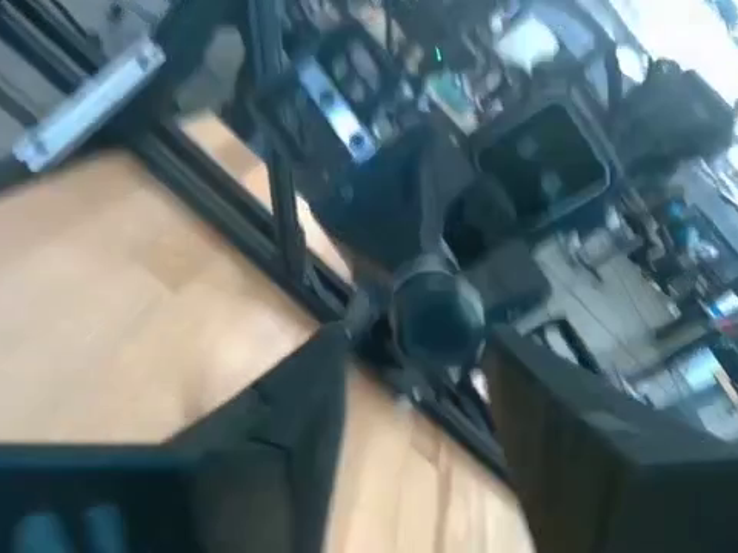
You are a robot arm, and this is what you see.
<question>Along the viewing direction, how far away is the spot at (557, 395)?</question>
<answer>~2.9 inches</answer>
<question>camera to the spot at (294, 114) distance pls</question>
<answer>~7.9 inches</answer>
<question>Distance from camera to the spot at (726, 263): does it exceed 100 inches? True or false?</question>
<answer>true</answer>
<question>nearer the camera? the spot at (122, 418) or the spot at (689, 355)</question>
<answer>the spot at (122, 418)</answer>
